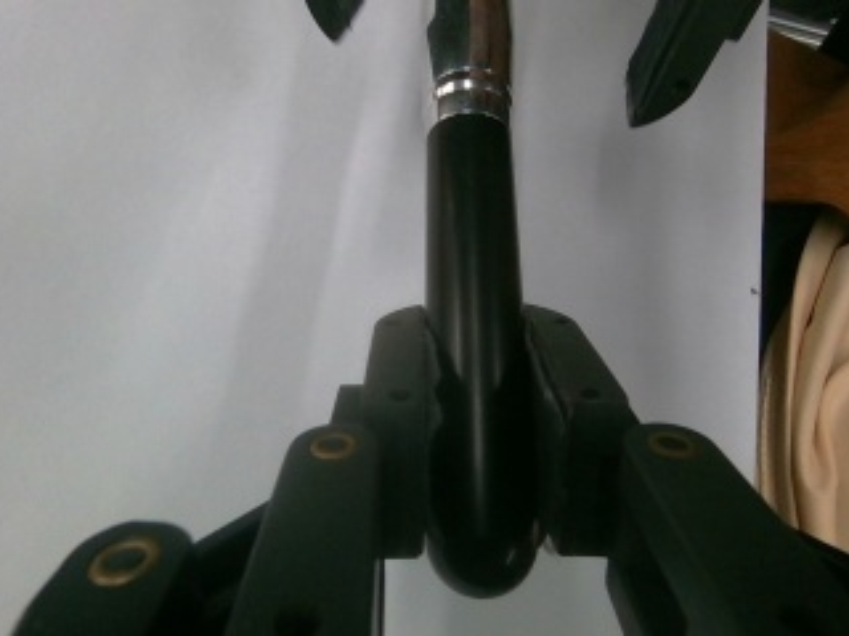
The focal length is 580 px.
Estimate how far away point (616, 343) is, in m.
0.171
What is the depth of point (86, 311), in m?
0.155
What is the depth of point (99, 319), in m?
0.155
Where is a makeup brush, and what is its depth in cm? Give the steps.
Pixel: (473, 329)
Endpoints: (425, 299), (521, 298)
Size in the image = sqrt((521 - 425)^2 + (299 - 298)^2) = 96 px
Physical size: about 1.7 cm
Distance = focal length * physical size / size in the image = 580 * 1.7 / 96 = 10.3 cm
